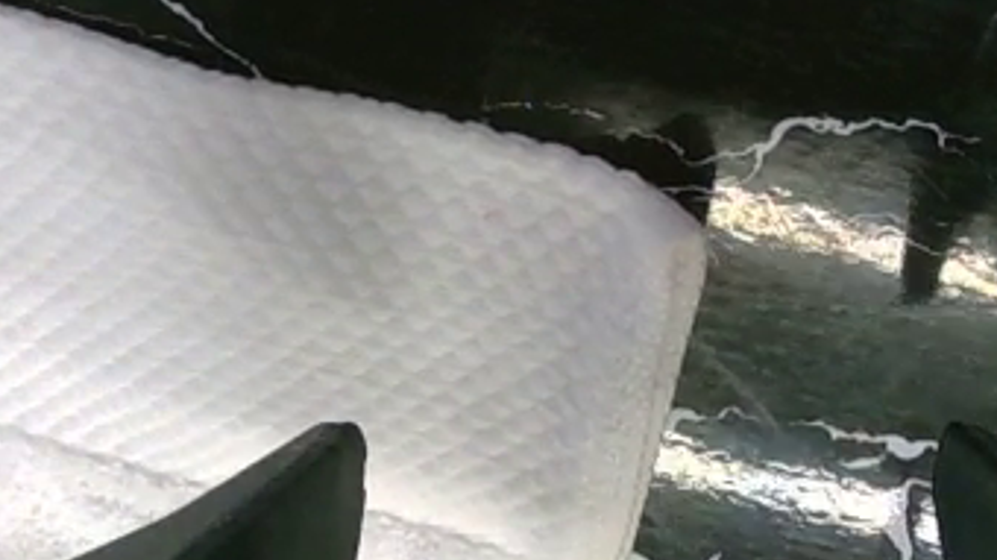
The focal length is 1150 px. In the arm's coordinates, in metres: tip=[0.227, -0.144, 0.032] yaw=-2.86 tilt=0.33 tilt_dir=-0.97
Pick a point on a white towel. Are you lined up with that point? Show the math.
White towel: at (45, 271)
Spot straight below the gripper: (661, 369)
Offset right in the picture ≈ -0.094 m
Offset up in the picture ≈ 0.009 m
Picture right, in the arm's axes = (cos(yaw), sin(yaw)) = (cos(-2.86), sin(-2.86)) = (-0.961, -0.278)
Picture up, in the arm's axes = (-sin(yaw), cos(yaw)) = (0.278, -0.961)
Move = offset right × picture right + offset up × picture up = -0.094 × (-0.961, -0.278) + 0.009 × (0.278, -0.961) = (0.093, 0.017) m
Goal = tip + move = (0.227, -0.144) + (0.093, 0.017) = (0.320, -0.127) m
Length of the move = √(0.093² + 0.017²) = 0.095 m
Lined up (within 0.02 m)? 0.095 ≥ 0.02, so no
